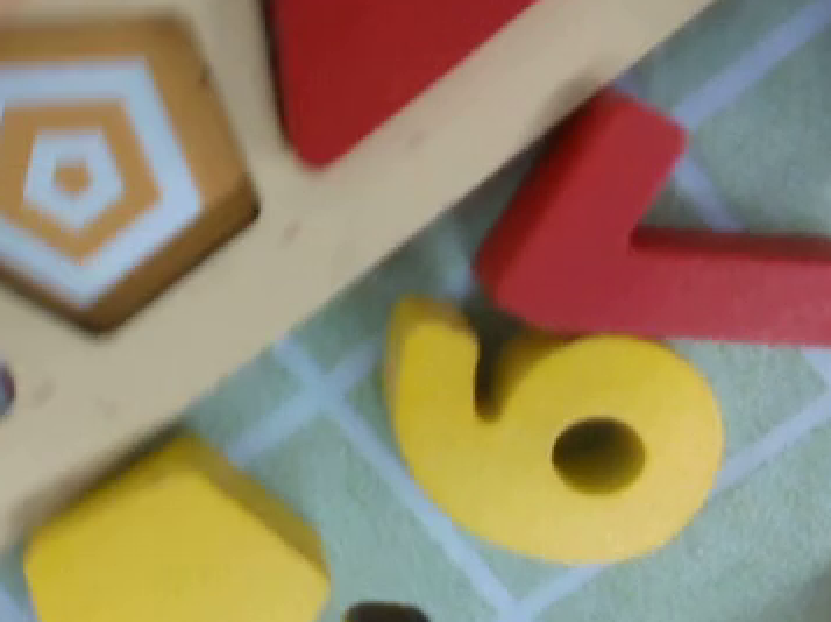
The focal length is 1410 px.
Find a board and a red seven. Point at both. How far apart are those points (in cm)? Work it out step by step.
Board: at (161, 352), depth ≈ 15.6 cm
Red seven: at (659, 248), depth ≈ 15.1 cm
Gap across the image ≈ 5.4 cm
Depth gap = 15.6 − 15.1 = 0.5 cm
Distance = √(gap across the image² + depth gap²) = √(5.4² + 0.5²) = 5.4 cm
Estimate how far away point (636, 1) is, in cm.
14.5
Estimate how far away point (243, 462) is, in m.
0.17
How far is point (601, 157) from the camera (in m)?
0.14
